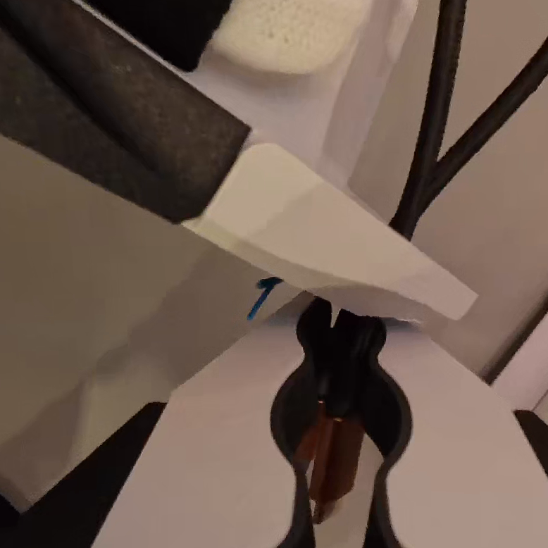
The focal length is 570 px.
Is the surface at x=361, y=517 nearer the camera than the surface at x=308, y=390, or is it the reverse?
the surface at x=308, y=390
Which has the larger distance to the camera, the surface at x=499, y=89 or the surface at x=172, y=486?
the surface at x=499, y=89
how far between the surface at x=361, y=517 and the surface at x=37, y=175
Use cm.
21.4 cm
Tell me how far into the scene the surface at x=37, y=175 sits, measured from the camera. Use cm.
28.4 cm
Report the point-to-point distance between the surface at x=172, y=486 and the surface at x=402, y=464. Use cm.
3.3 cm
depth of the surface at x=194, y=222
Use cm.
7.9 cm
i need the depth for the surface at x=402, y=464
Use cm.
7.9 cm
